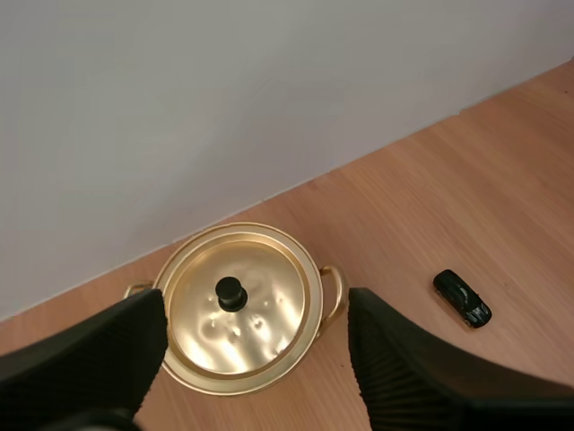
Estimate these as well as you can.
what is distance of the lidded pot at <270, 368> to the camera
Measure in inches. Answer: 11.9 inches.
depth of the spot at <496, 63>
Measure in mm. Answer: 513 millimeters.
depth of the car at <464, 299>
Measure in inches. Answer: 14.8 inches.
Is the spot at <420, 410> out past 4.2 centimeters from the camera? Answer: Yes.
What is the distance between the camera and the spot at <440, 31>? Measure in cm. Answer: 41.0 centimeters.
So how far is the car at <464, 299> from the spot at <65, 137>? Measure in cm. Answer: 41.6 centimeters.
